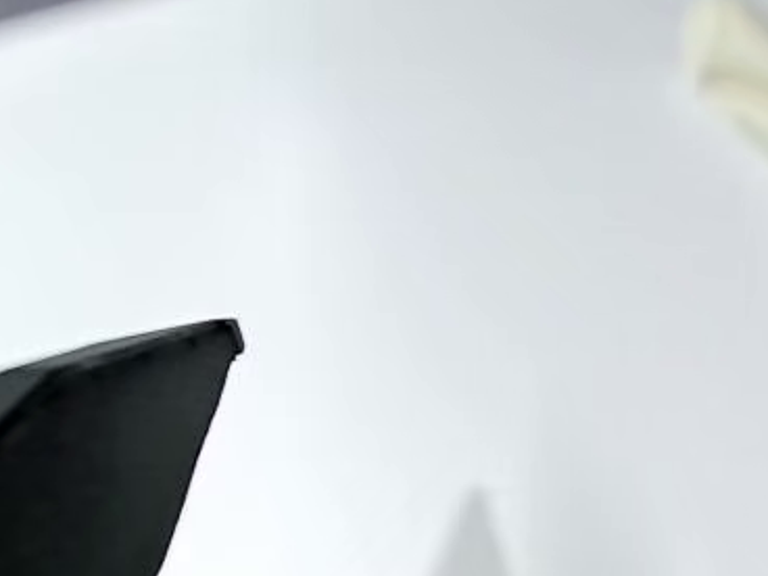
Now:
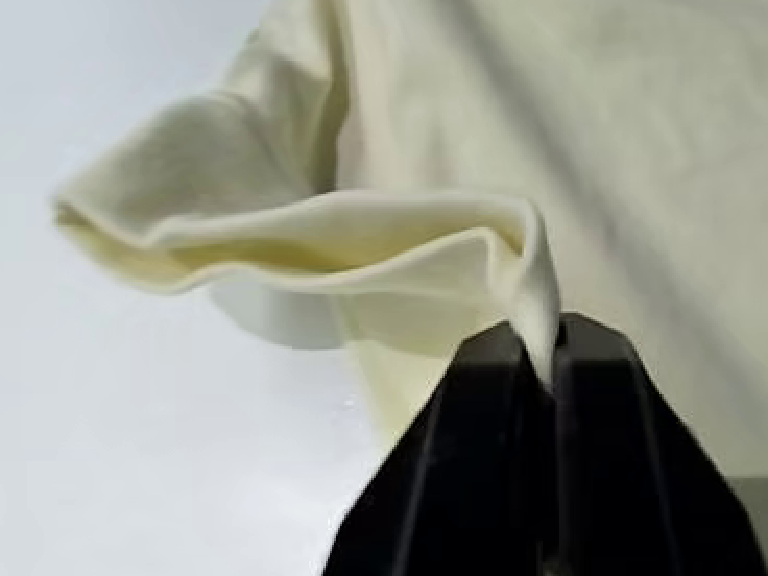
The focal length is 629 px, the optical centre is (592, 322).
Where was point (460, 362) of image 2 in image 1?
on the gripper
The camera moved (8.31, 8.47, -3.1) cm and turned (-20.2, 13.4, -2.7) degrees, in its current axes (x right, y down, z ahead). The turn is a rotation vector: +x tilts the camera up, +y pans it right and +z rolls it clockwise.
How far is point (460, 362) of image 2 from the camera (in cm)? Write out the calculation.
In image 1: it moves with the camera, so can't triangulate
Estimated depth ≈ 7.6 cm
